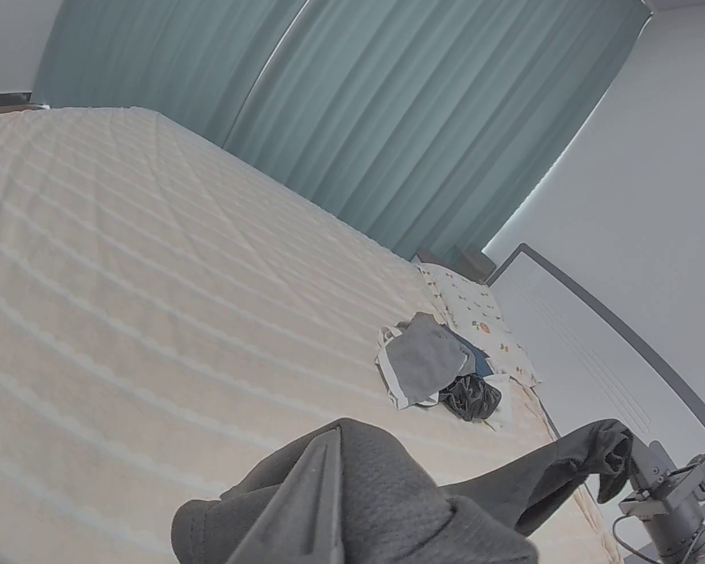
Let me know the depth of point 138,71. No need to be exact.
It's about 129 cm away.
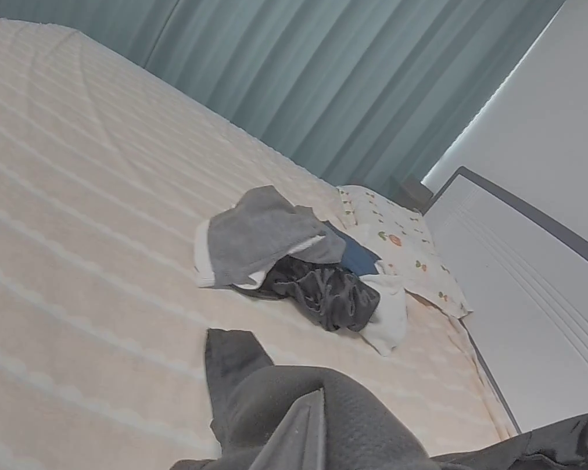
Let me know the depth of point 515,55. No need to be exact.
It's about 132 cm away.
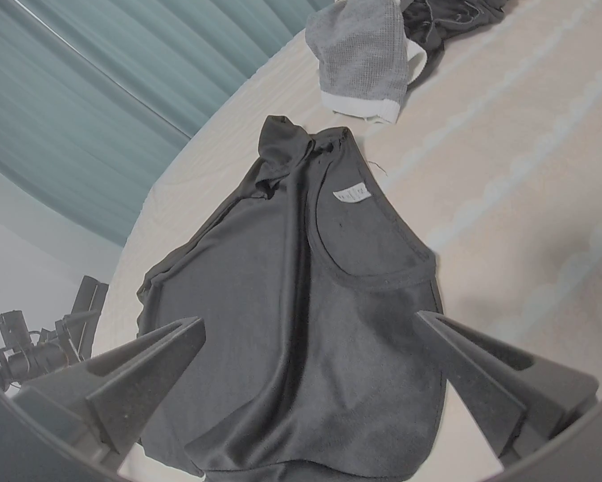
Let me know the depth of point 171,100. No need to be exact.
It's about 123 cm away.
